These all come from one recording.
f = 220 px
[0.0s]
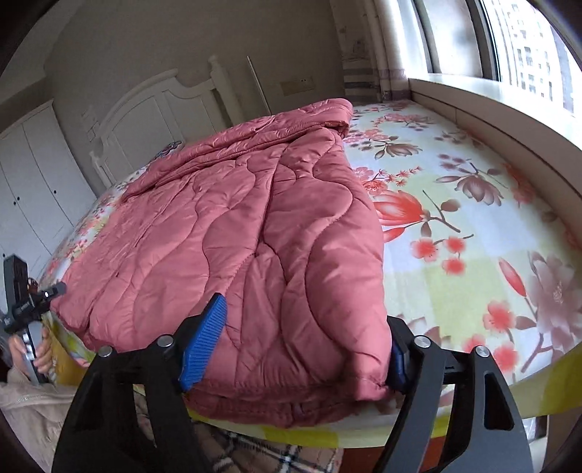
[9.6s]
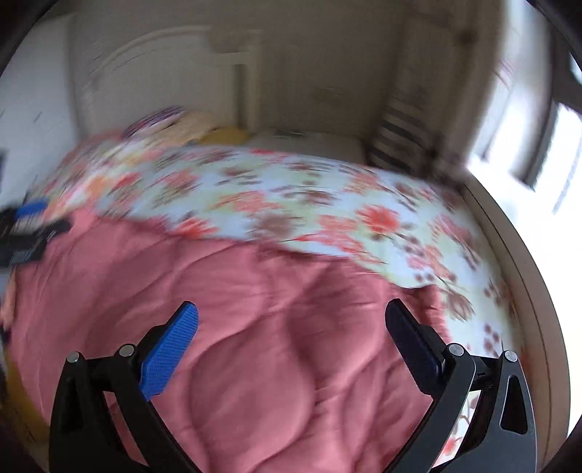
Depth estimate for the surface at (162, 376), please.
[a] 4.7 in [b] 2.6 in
b

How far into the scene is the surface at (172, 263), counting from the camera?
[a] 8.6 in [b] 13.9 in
a

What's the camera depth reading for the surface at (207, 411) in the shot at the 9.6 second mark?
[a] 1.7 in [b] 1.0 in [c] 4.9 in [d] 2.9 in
c

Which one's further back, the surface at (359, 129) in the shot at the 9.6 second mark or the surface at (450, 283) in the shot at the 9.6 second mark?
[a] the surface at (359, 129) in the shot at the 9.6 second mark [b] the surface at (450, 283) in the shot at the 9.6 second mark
a

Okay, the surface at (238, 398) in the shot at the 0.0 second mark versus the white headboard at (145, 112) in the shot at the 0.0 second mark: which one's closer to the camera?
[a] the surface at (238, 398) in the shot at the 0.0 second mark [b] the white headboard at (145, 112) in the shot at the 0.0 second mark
a

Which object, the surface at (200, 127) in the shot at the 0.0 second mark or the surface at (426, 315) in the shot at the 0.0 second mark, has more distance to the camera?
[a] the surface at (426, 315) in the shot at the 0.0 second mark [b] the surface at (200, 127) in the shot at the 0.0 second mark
b

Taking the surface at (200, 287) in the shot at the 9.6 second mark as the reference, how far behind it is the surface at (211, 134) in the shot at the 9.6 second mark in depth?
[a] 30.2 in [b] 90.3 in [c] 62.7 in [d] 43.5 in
a

